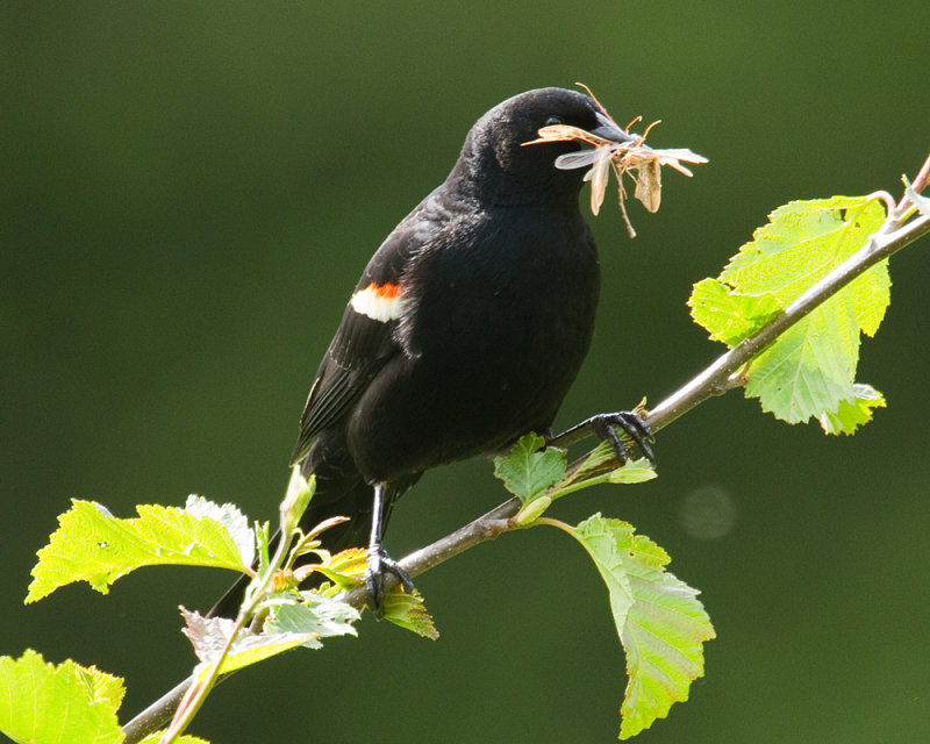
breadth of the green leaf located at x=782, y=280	52 mm
